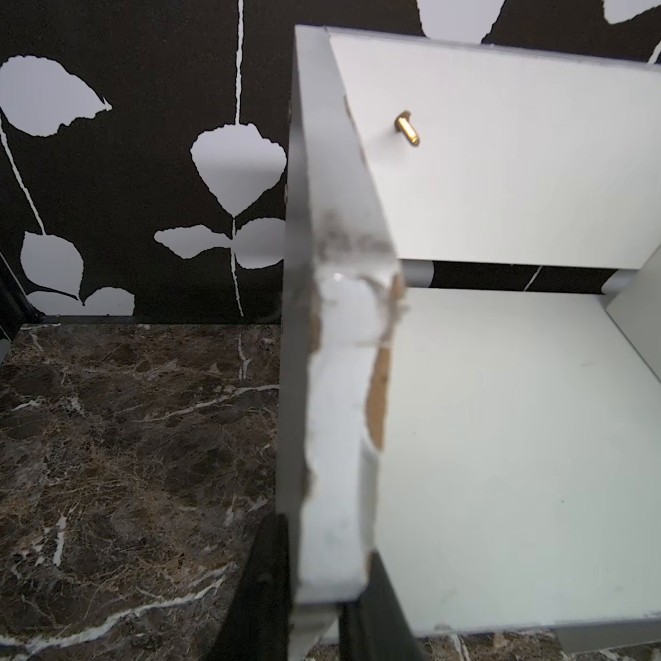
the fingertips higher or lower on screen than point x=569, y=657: higher
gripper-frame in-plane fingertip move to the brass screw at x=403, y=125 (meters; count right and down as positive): 0.033, -0.086
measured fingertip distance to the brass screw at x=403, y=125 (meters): 0.130
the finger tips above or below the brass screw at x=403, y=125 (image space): below
